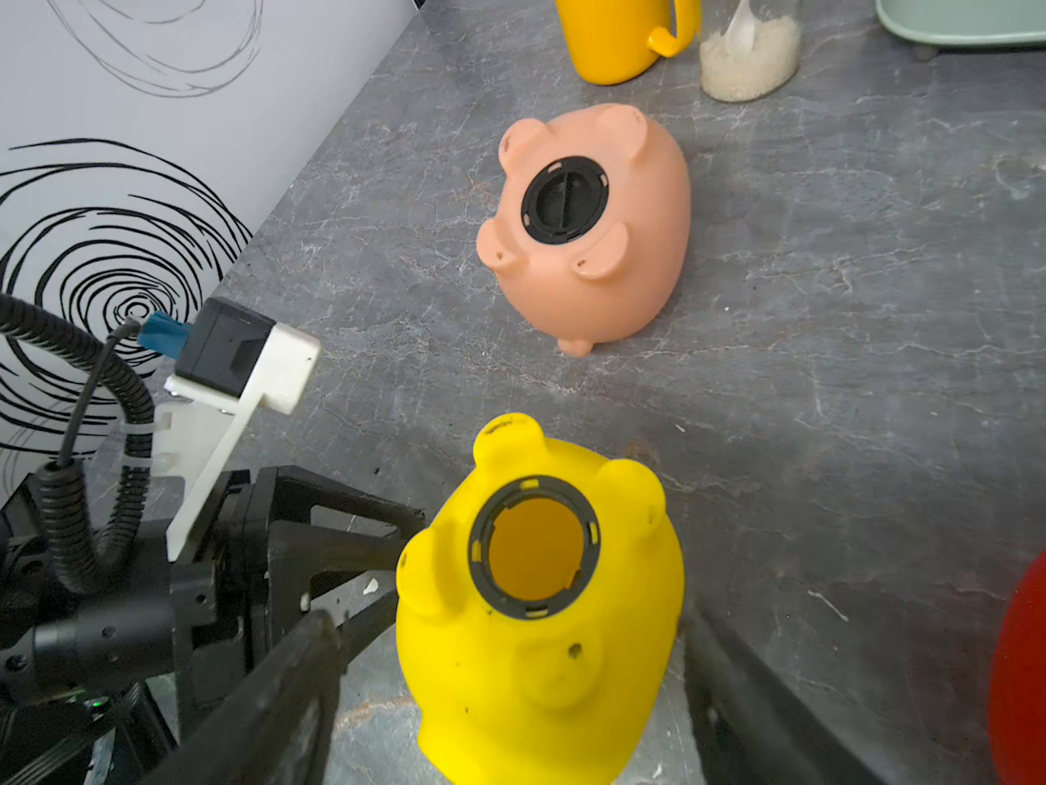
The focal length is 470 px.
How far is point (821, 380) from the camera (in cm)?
23.3
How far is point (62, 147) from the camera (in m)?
0.442
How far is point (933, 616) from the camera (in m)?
0.182
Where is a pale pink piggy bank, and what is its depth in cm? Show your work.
Position in the image: (581, 246)
Edge pixels: (500, 206), (685, 251)
Size in the image = sqrt((685 - 500)**2 + (251 - 206)**2) = 190 px
Actual size ~ 9.4 cm
Depth = focal length * actual size / size in the image = 470 * 9.4 / 190 = 23.3 cm
